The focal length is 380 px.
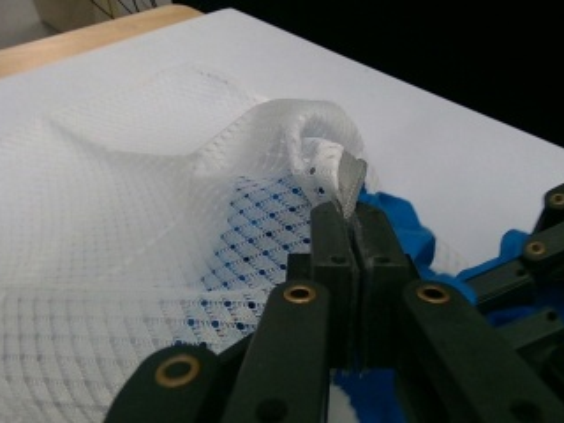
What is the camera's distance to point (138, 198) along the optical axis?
0.842 feet

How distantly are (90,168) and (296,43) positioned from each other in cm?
27.4

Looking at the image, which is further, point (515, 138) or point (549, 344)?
point (515, 138)

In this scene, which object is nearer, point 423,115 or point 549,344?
point 549,344

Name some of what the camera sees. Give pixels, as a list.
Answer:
- mesh bag (90, 219)

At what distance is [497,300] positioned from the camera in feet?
0.44

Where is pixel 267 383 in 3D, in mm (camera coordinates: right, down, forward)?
(-2, 23, 52)

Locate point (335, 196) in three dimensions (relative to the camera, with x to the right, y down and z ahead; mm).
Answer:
(18, -5, 123)

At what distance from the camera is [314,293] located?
71 mm

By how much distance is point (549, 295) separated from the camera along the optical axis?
0.14 metres

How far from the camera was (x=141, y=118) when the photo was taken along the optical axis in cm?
31.8

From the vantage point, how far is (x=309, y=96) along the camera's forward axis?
36.0 centimetres

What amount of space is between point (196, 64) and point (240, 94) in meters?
0.07

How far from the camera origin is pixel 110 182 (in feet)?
0.87

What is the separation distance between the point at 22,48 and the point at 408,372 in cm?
50.2

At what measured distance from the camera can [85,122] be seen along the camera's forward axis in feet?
1.02

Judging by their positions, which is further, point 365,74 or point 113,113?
point 365,74

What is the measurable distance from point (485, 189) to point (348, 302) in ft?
0.83
